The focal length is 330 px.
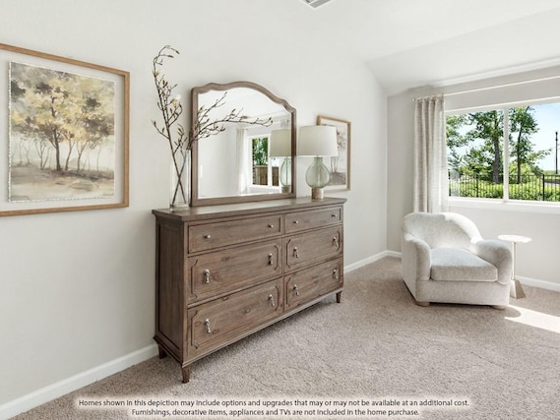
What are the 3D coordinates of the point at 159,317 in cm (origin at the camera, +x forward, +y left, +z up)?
(223, 80, -71)

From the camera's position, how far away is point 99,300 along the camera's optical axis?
200 centimetres

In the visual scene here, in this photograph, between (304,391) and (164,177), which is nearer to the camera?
(304,391)

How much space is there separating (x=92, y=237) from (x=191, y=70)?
1.31m

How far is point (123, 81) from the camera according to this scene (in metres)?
2.01

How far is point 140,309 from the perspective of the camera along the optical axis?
2195mm

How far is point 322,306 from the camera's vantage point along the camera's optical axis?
3.13 m

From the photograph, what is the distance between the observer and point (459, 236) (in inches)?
140

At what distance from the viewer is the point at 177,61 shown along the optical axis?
2.28 metres

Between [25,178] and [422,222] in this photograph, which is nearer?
[25,178]

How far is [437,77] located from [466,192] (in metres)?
1.50

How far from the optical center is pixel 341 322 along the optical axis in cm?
281

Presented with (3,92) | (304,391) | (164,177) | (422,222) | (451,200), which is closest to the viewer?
(3,92)

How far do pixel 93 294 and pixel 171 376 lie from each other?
680 millimetres

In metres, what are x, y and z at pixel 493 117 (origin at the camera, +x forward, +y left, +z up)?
(4.04, -2.58, 1.12)

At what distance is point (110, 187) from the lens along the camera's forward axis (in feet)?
6.55

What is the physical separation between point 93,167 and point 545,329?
3471 millimetres

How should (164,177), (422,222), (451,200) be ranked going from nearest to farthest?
1. (164,177)
2. (422,222)
3. (451,200)

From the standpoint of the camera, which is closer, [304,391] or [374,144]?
[304,391]

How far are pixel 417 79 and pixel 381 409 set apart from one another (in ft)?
12.9

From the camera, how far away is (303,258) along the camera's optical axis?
276cm

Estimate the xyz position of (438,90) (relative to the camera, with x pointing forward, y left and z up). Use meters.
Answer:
(4.34, -2.05, 1.56)

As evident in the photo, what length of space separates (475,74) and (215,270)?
3.86m
